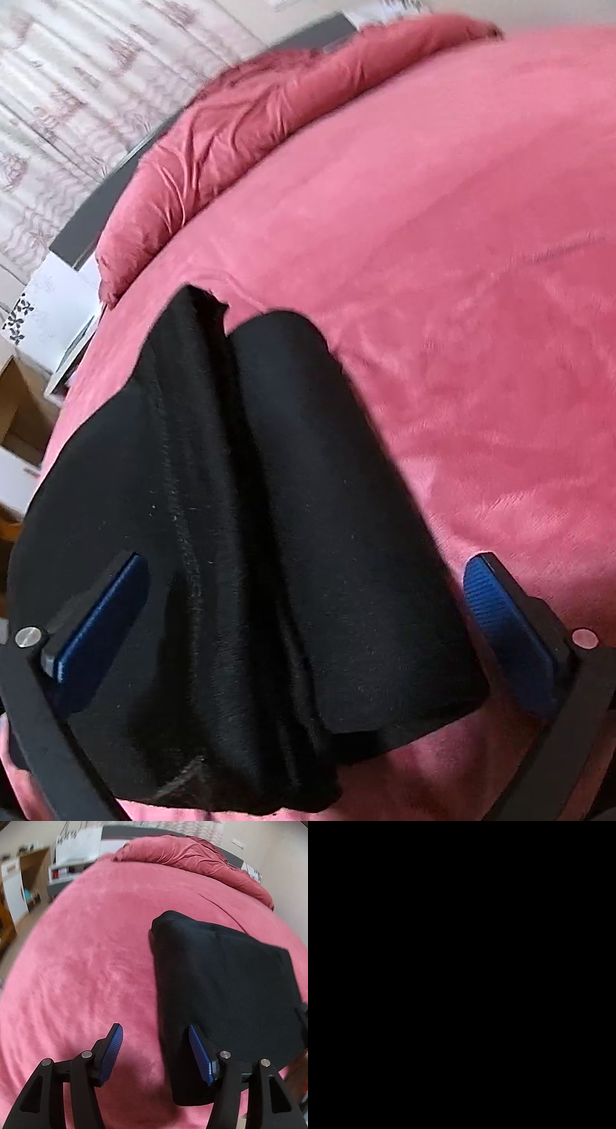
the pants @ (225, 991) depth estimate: 0.130 meters
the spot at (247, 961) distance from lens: 0.161 meters
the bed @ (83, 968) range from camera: 0.185 meters
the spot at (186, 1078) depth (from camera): 0.094 meters
